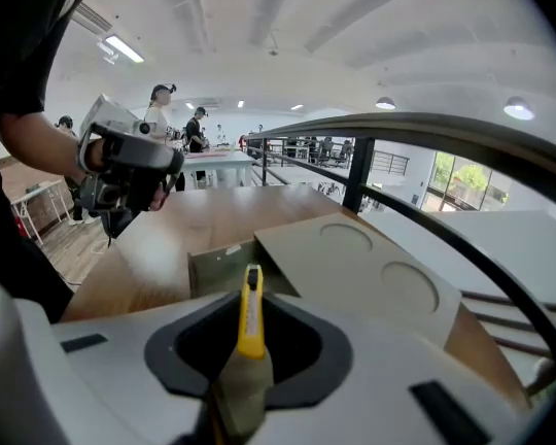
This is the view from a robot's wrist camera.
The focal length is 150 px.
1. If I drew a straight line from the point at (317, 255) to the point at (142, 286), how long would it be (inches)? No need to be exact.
10 inches
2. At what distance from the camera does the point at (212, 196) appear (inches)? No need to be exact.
20 inches
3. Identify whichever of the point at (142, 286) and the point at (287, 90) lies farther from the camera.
The point at (287, 90)
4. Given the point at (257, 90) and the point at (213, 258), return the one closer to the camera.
The point at (213, 258)
